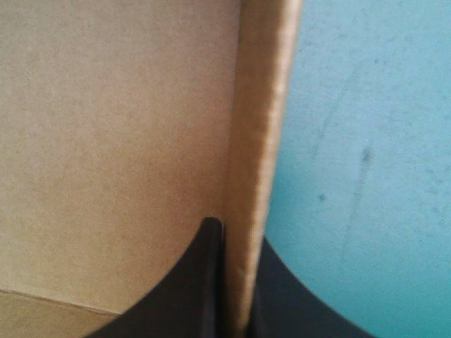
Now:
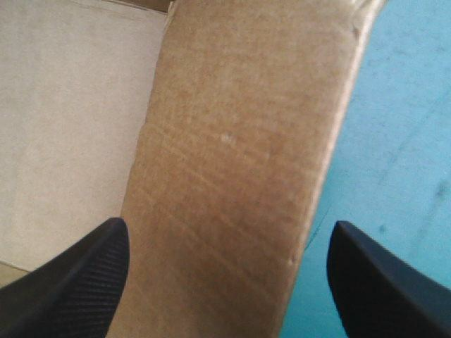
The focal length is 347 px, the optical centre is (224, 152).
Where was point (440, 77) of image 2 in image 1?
[346, 59]
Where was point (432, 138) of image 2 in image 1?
[349, 112]
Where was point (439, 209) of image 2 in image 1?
[367, 172]
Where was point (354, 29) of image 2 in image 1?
moved
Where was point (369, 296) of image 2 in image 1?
on the gripper
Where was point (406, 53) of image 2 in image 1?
[315, 44]
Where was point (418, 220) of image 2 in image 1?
[351, 185]
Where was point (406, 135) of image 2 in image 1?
[327, 113]
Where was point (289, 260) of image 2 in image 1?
moved
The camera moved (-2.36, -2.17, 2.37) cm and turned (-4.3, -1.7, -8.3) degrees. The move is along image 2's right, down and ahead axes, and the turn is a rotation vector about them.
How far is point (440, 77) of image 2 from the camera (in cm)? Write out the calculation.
Match in image 1: (346, 59)
Lens distortion: small
Corrected for the turn = (346, 59) rotated by (4.3, 1.7, 8.3) degrees = (375, 49)
Shift in x = 375 - 440 = -65 px
Pixels from centre = 375 - 224 = 151 px
Depth = (focal length × move right - pixels from centre × move ahead) / shift = (347 × (-2.36) - 151 × 2.37) / (-65) = (-818.92 - 357.87) / (-65) = -1176.79 / (-65) = 18.1 cm
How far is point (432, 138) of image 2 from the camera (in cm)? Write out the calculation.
Match in image 1: (349, 112)
Lens distortion: small
Corrected for the turn = (349, 112) rotated by (4.3, 1.7, 8.3) degrees = (368, 105)
Shift in x = 368 - 432 = -64 px
Pixels from centre = 368 - 224 = 144 px
Depth = (focal length × move right - pixels from centre × move ahead) / shift = (347 × (-2.36) - 144 × 2.37) / (-64) = (-818.92 - 341.28) / (-64) = -1160.2 / (-64) = 18.1 cm
